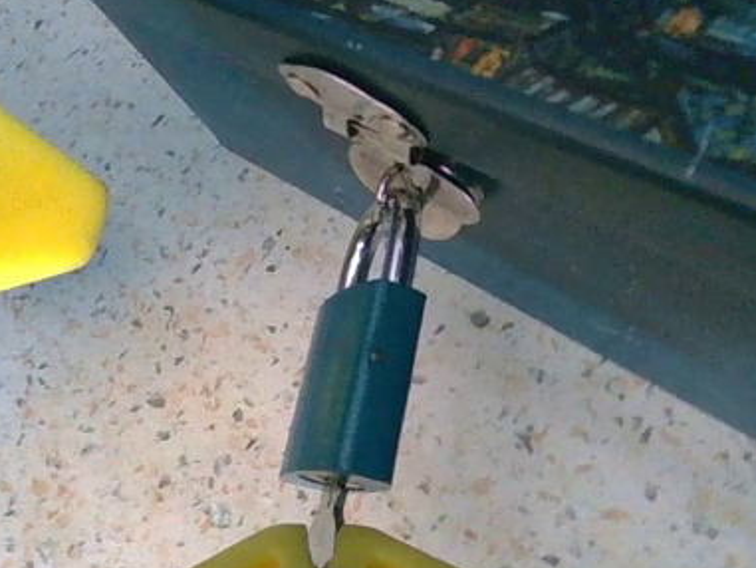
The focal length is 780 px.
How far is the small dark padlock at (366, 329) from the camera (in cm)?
9.9
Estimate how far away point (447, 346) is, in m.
0.146
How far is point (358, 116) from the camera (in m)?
0.096
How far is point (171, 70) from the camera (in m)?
0.148
